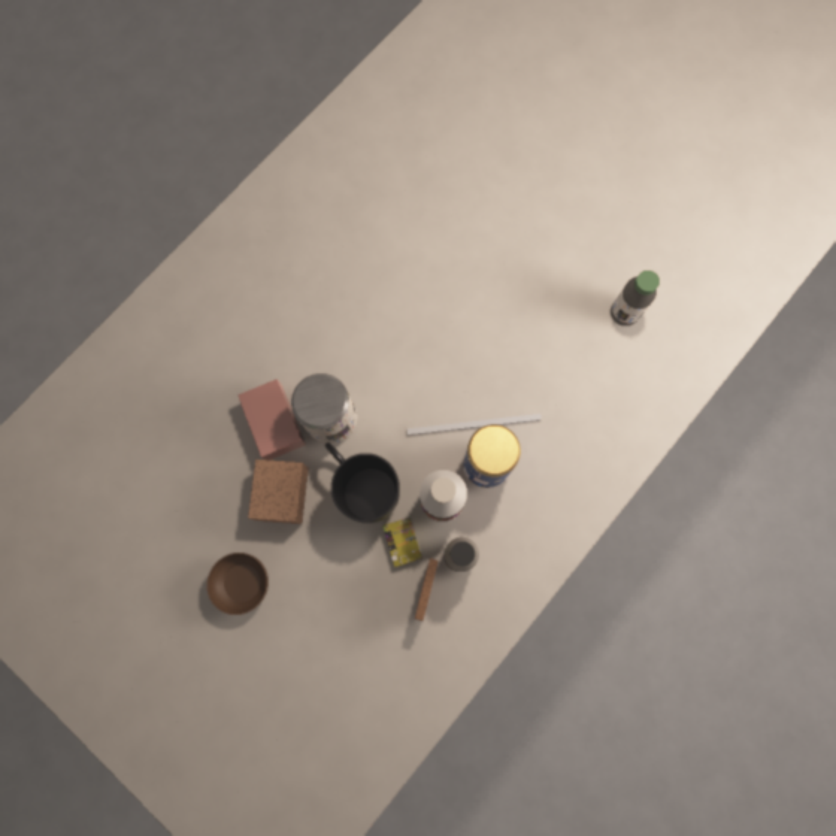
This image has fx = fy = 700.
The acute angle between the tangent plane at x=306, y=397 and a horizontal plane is 0°.
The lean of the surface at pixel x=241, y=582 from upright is 90°.
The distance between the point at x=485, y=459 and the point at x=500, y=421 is 14 centimeters.
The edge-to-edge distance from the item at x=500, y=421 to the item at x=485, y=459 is 2 centimeters.
